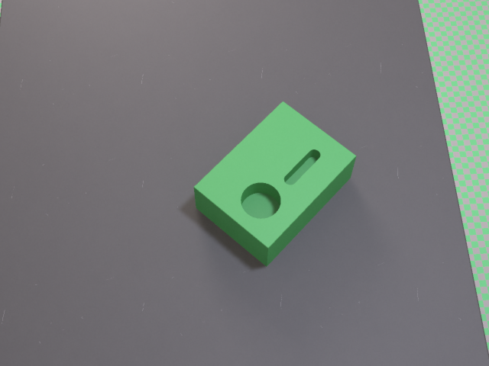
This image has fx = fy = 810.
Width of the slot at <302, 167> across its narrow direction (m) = 0.015
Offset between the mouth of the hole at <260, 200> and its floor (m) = 0.028
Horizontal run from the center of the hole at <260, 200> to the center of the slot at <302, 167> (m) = 0.067
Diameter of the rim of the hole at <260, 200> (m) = 0.047
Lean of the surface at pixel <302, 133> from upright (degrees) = 90
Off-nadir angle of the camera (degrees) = 27
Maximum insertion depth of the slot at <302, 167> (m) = 0.019
